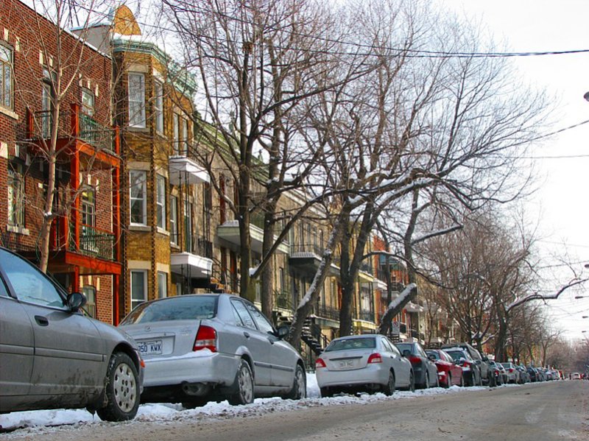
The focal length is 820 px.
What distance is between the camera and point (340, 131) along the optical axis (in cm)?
2222

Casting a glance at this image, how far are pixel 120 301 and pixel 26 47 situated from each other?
9063mm

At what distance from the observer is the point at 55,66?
20.3 m

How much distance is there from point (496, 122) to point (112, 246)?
12696 millimetres

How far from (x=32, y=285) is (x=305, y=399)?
7.27 meters

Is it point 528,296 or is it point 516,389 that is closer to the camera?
point 516,389

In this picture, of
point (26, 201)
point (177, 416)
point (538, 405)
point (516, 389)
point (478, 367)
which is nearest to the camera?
point (177, 416)

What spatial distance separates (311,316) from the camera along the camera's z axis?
4531cm

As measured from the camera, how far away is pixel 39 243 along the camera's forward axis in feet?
67.7

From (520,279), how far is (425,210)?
21736 millimetres

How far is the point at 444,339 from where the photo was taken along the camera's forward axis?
218 ft

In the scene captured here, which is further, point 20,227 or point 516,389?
point 516,389

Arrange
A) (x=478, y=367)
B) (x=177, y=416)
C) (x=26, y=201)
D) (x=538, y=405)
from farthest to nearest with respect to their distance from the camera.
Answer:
1. (x=478, y=367)
2. (x=26, y=201)
3. (x=538, y=405)
4. (x=177, y=416)

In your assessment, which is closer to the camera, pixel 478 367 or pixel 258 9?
pixel 258 9

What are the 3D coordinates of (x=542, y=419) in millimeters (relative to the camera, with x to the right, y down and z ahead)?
(3083, 2466, 10211)

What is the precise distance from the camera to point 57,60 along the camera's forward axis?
15.3 metres

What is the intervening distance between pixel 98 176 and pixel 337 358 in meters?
8.37

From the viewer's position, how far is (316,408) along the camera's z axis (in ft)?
40.8

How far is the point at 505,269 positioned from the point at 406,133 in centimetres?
2568

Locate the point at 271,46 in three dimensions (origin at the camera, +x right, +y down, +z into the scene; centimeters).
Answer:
(-57, -427, 2020)

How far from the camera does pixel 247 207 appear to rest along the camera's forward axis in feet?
70.0

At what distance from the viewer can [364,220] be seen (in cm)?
3097

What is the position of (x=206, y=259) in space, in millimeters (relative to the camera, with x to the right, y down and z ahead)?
(-3180, 1410, 29750)
